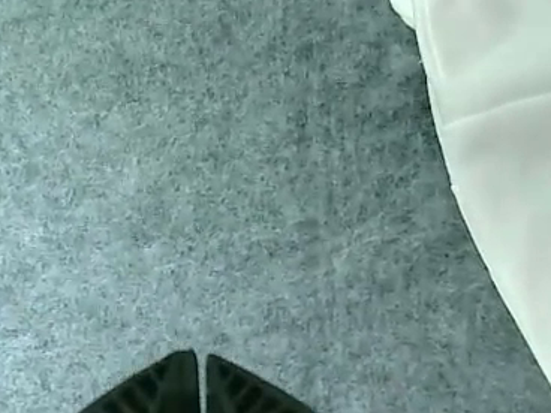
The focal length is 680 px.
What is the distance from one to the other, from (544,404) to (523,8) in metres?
0.120

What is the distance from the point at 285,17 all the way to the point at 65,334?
128 mm

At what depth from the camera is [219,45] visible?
21.5 centimetres

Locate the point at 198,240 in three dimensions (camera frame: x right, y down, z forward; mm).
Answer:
(-25, 11, 219)

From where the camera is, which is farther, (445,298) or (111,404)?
(445,298)

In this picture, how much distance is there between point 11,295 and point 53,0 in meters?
0.100

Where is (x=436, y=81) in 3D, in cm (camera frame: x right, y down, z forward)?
(4.7, -3.7, 20.8)

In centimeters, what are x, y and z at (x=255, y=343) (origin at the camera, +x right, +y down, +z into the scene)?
(-0.7, 4.5, 22.1)

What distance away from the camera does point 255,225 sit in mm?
216

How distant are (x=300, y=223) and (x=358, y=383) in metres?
0.056

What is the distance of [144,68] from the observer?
0.218 meters

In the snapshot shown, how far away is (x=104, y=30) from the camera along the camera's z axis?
21.9cm

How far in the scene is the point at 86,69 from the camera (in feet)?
0.724

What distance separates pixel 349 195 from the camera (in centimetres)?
21.1

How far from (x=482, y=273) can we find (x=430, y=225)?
23 millimetres

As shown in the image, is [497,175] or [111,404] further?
[497,175]

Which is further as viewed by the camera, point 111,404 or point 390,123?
point 390,123

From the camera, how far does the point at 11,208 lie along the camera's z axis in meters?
0.228

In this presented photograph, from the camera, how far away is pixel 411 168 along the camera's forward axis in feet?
0.689

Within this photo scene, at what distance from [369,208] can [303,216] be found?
0.020 metres

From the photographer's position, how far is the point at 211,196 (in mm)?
217
